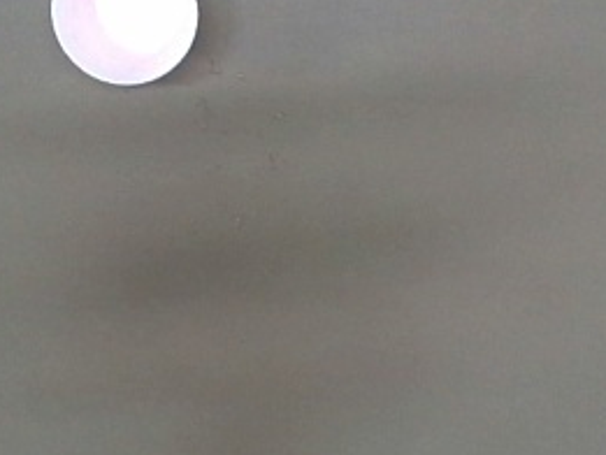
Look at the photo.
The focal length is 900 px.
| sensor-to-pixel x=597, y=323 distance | 64 cm. |
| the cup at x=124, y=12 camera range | 52 cm. |
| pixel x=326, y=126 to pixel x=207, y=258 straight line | 12 cm. |
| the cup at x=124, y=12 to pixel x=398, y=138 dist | 19 cm. |
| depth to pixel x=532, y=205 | 61 cm. |
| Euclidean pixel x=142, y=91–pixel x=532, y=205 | 27 cm. |
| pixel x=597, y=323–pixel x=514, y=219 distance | 10 cm. |
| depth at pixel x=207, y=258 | 61 cm. |
